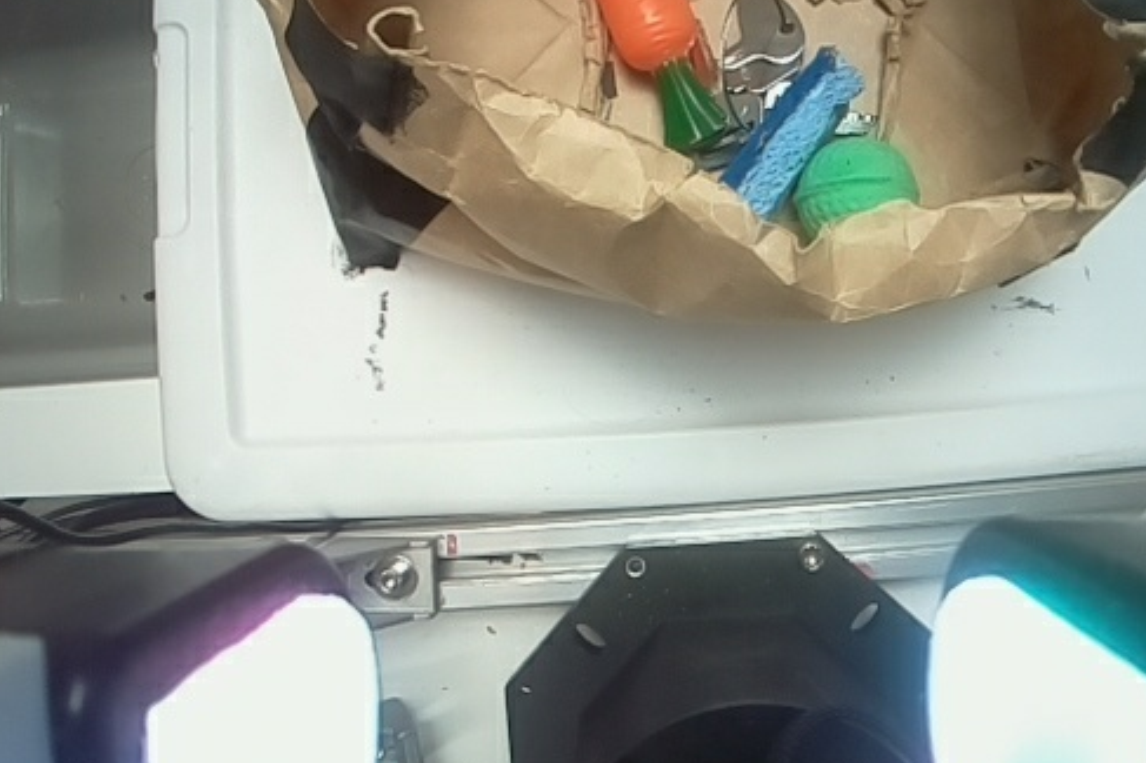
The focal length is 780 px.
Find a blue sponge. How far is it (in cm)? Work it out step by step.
Location: (796, 130)
Edges: (768, 111), (817, 147)
Apparent size = sqrt((817 - 768)**2 + (147 - 111)**2) = 61 px
True size ~ 2.1 cm
Distance from the camera = focal length * true size / apparent size = 780 * 2.1 / 61 = 26.9 cm
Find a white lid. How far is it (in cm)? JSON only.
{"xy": [690, 389], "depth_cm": 29.9}
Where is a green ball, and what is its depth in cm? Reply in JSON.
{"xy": [855, 180], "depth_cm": 24.6}
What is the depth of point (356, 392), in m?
0.30
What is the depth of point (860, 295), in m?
0.19
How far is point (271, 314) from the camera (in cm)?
30.4
